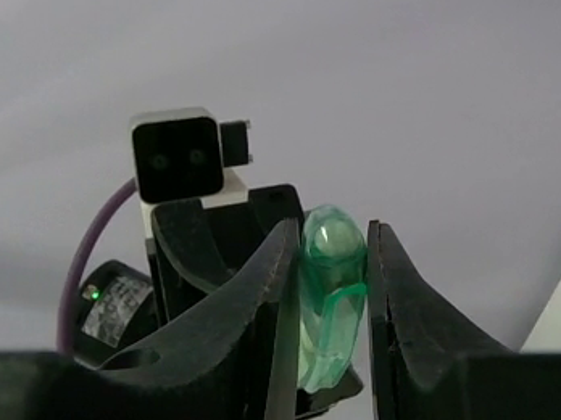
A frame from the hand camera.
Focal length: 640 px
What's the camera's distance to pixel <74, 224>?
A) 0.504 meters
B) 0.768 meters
B
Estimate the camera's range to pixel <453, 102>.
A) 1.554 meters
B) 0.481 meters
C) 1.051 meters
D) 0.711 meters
D
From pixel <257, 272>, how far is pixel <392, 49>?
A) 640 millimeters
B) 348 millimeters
A
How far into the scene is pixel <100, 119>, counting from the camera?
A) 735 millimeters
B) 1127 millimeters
A
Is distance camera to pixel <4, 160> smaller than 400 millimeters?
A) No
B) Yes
A
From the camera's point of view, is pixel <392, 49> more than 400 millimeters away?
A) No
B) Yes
B
